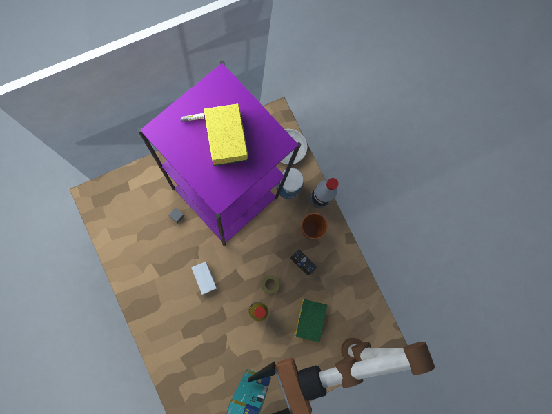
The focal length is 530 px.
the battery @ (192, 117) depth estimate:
1.0m.
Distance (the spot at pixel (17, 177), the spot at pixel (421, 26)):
2.0m.
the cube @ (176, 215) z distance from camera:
1.6m.
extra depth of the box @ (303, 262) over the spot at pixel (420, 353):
0.3m.
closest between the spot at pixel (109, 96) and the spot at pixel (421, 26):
The spot at pixel (109, 96).
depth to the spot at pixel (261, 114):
1.0m.
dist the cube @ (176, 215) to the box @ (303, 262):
0.4m.
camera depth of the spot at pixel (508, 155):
2.4m.
